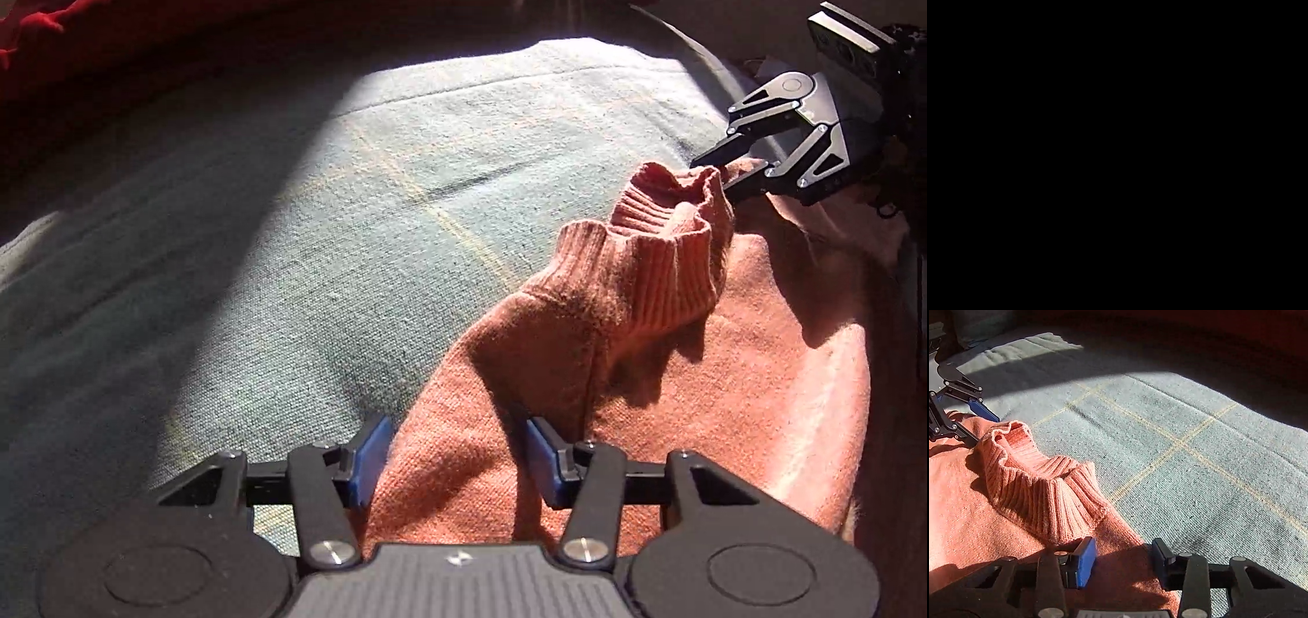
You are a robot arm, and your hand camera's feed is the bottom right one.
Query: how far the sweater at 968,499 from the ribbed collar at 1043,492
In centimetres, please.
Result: 9.0 cm
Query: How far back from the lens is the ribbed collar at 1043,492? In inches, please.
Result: 6.2 in
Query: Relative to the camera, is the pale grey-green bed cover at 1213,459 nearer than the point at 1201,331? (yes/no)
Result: Yes
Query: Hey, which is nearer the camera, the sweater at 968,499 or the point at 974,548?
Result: The point at 974,548
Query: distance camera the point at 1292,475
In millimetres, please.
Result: 176 mm
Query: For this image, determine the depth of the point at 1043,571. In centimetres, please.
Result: 7.9 cm
